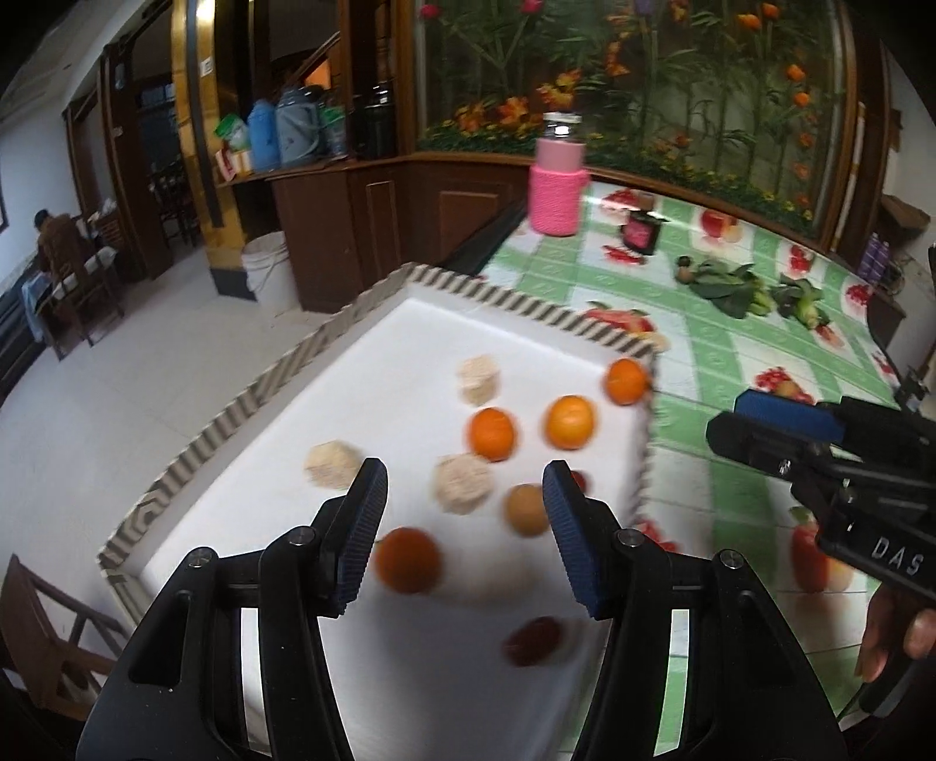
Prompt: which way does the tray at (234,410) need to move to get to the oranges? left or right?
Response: right

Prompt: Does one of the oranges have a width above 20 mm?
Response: yep

